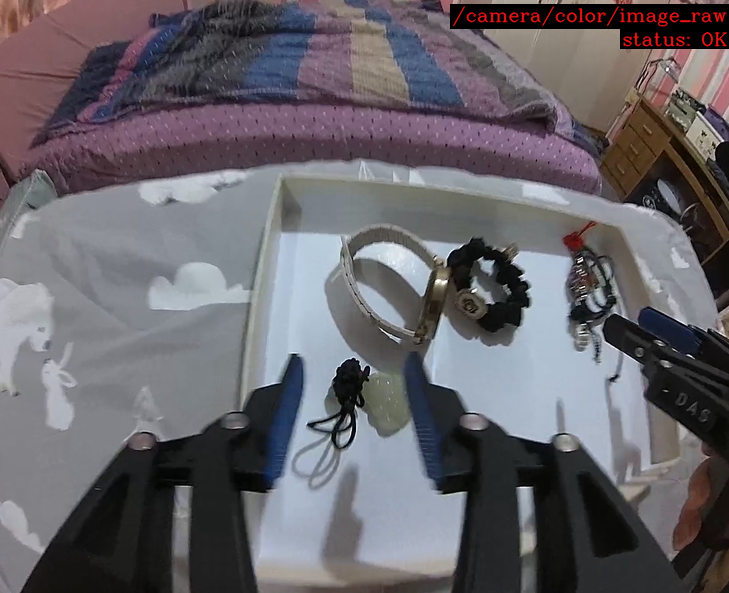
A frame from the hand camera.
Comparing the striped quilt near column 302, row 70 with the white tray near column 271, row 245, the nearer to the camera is the white tray.
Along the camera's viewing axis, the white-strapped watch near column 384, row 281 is 8.3 in out.
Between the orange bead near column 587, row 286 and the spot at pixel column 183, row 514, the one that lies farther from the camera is the orange bead near column 587, row 286.
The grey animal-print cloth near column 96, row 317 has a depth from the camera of 6.5 in.
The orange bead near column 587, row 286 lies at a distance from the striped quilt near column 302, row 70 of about 36.7 in.
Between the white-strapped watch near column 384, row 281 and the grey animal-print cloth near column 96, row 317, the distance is 8.2 in.
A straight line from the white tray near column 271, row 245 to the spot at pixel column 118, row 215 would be 6.2 in long.
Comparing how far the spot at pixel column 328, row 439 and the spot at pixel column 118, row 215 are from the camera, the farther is the spot at pixel column 118, row 215.
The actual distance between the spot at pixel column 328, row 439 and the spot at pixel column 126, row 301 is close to 6.4 in.
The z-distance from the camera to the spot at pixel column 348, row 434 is 6.4 in.
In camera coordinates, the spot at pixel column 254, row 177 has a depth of 9.3 in.
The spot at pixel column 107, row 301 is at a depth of 6.7 in.
